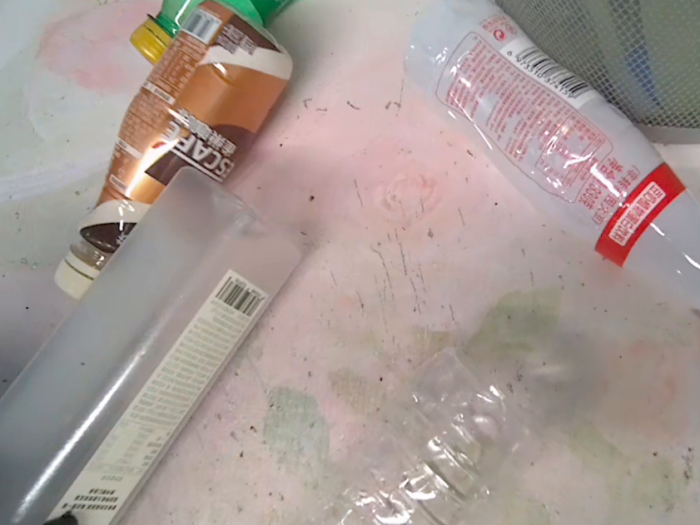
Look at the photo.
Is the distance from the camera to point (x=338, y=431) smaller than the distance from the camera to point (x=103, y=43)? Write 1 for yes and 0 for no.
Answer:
1
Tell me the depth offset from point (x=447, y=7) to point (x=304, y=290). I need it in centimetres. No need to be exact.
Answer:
by 5 cm
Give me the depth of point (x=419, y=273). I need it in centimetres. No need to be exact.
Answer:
I'd say 29 cm.
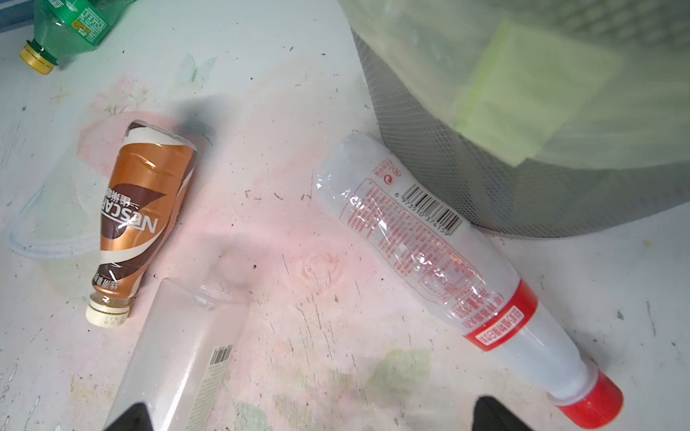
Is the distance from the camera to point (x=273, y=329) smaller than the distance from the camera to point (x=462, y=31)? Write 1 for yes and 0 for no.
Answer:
0
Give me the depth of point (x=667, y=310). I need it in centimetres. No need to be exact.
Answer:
I'd say 22 cm.
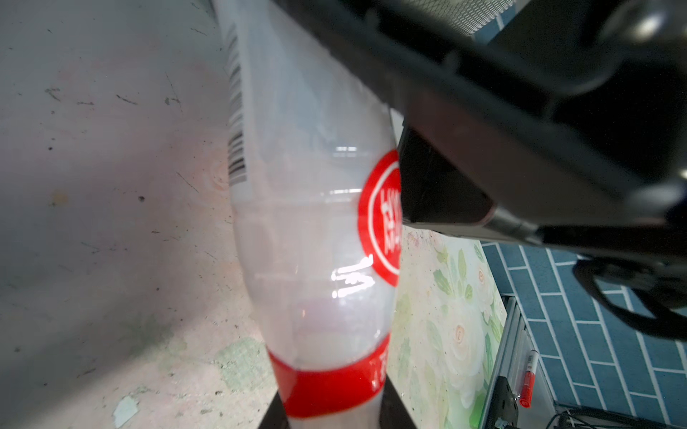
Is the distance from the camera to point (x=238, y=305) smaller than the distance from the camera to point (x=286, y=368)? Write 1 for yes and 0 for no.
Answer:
0
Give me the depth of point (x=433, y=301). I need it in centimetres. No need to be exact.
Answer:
I'd say 34 cm.
